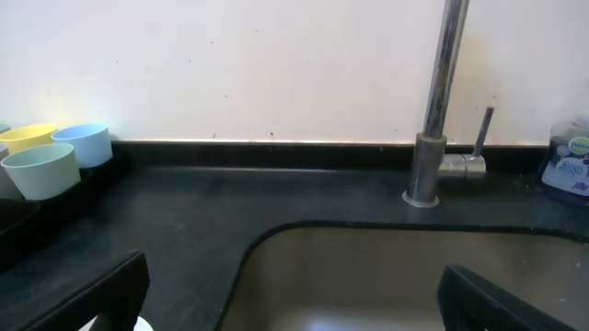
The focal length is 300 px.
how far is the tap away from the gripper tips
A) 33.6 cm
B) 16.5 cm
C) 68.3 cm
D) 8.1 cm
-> A
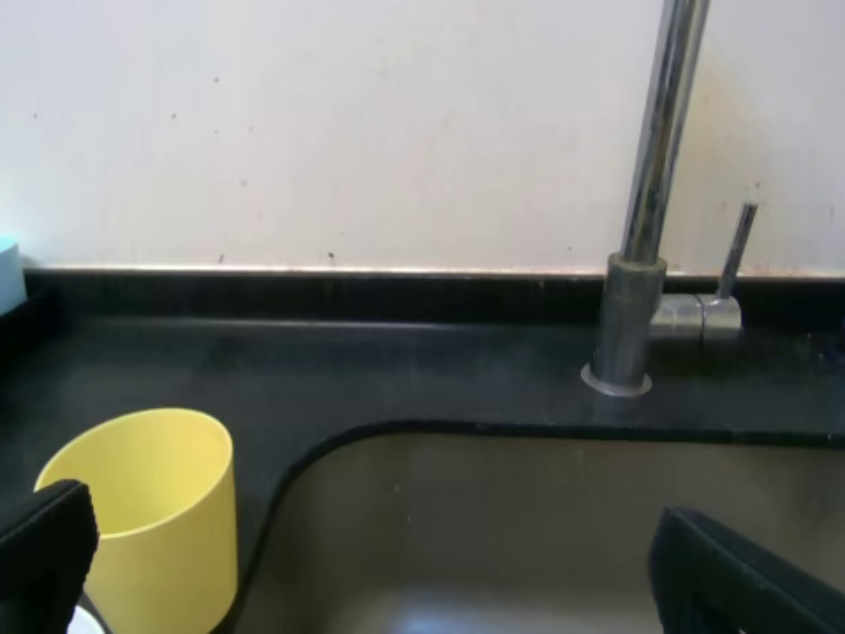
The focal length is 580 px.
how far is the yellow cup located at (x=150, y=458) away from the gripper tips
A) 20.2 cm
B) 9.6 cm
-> A
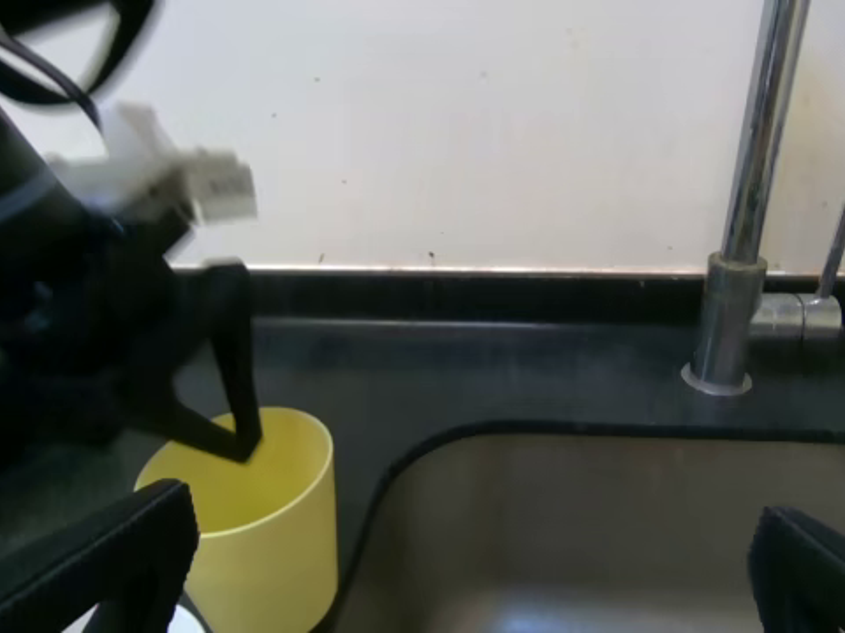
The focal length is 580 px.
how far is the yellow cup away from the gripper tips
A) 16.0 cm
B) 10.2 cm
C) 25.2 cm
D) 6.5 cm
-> A
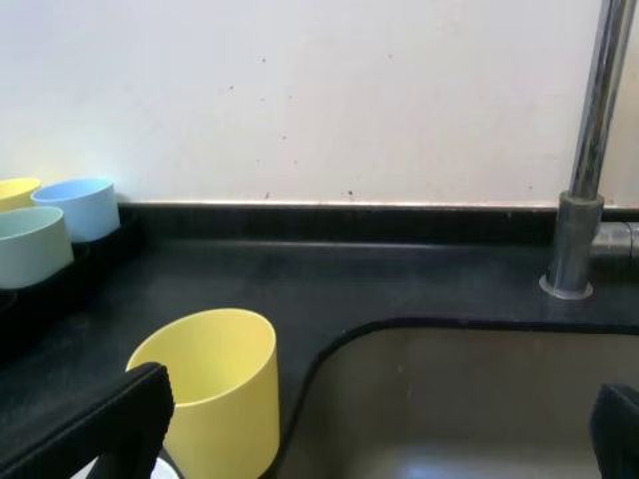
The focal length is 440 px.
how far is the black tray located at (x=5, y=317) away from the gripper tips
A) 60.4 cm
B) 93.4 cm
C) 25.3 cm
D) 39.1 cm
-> D
